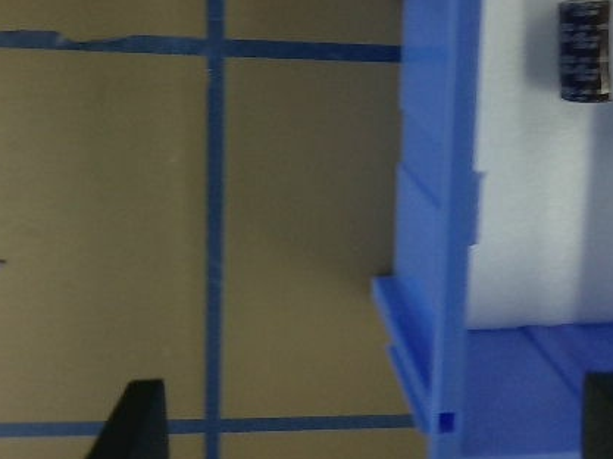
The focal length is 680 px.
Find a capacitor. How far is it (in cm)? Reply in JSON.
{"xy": [584, 16], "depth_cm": 36.0}
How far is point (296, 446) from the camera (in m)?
0.437
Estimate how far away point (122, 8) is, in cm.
36.6
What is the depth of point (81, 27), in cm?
36.6
